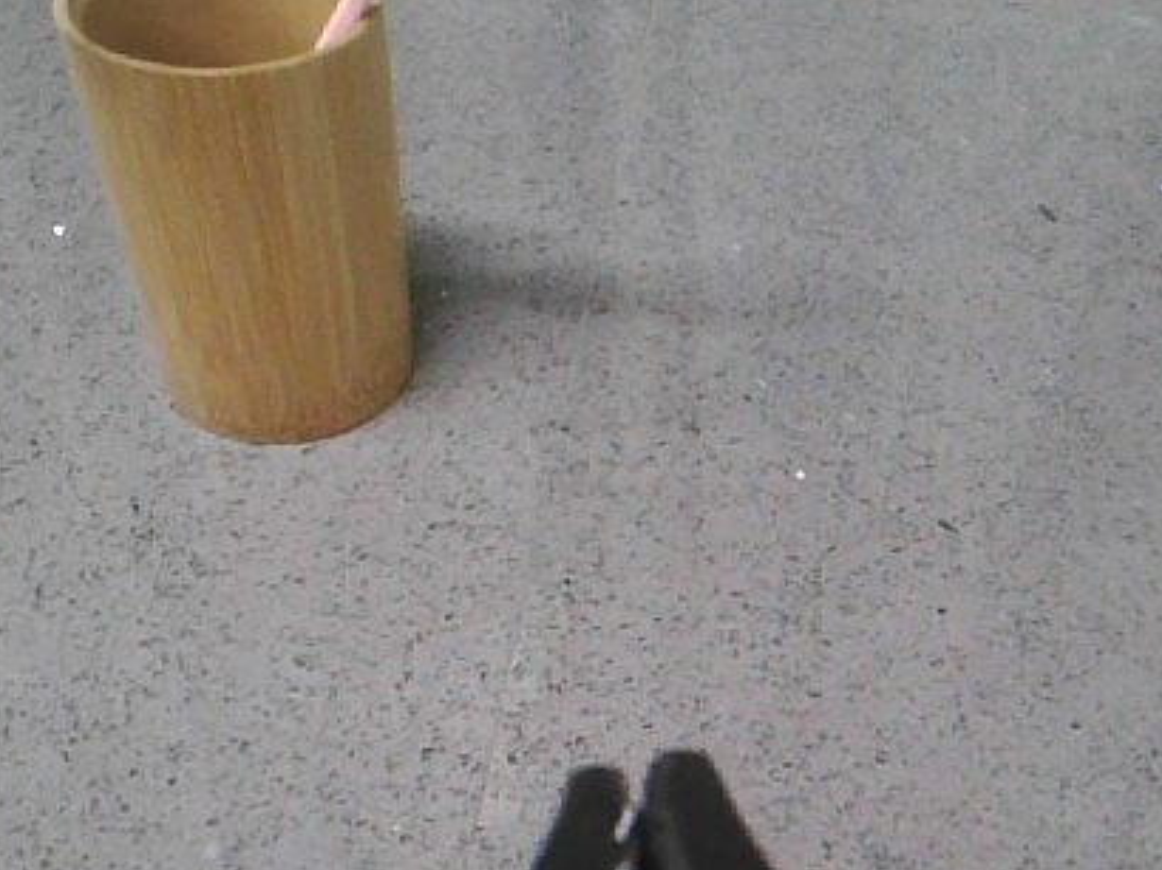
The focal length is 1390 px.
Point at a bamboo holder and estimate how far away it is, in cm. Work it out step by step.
Location: (245, 148)
Edges: (120, 221), (396, 136)
Span in the image = sqrt((396 - 120)^2 + (221 - 136)^2) = 289 px
Real span: about 7.8 cm
Distance = focal length * real span / span in the image = 1390 * 7.8 / 289 = 37.5 cm
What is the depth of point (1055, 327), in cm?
49.3
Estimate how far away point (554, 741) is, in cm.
36.6
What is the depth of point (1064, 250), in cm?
52.4
